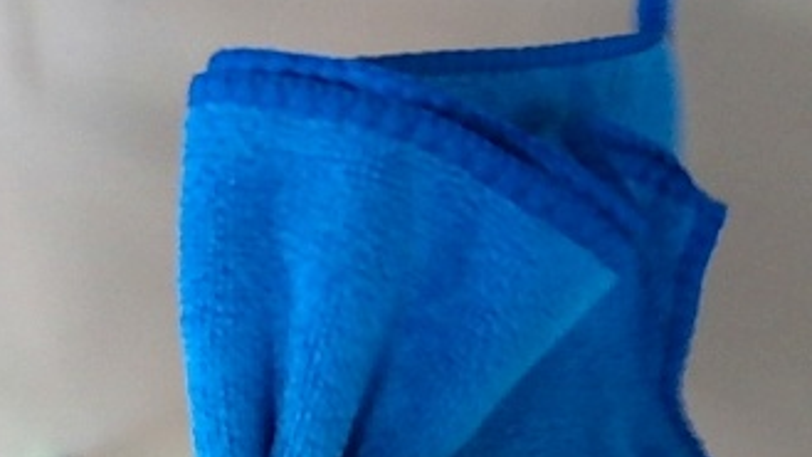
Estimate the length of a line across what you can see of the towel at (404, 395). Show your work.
Real size ≈ 7.5 cm
Edges: (188, 395), (682, 395)
Size in the image = 682 − 188 = 494 px
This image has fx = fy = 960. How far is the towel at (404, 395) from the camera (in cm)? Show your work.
Depth = focal length × real size ÷ size in the image = 960 × 7.5 ÷ 494 = 14.6 cm
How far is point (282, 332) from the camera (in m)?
0.134
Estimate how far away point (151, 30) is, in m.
0.617
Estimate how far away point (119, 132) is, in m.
0.682
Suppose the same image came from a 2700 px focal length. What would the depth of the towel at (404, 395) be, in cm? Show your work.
Depth = focal length × real size ÷ size in the image = 2700 × 7.5 ÷ 494 = 41.0 cm
